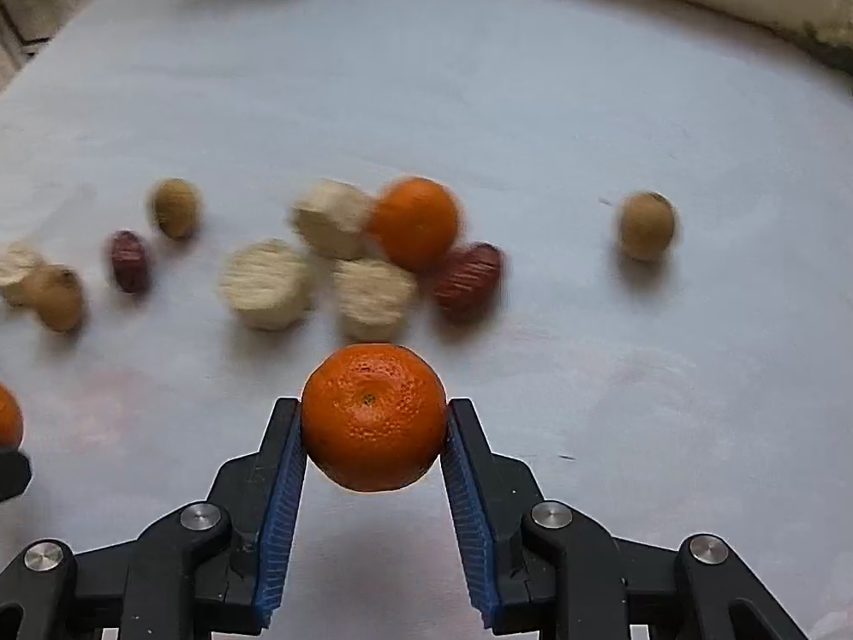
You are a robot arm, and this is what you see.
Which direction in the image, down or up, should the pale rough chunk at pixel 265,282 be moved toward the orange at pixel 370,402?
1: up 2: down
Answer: 2
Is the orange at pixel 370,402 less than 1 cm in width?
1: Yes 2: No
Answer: 2
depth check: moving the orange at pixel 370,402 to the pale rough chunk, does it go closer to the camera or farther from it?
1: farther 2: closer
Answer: 1
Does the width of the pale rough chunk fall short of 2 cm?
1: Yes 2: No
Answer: 2
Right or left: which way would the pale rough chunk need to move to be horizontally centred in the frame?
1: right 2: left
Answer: 1
